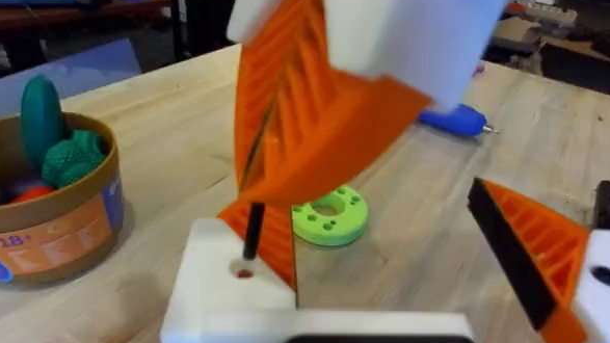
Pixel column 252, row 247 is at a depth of 0.134 m.
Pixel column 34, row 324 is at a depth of 0.285 m.
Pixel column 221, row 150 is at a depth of 0.502 m.
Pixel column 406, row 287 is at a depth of 0.354 m.
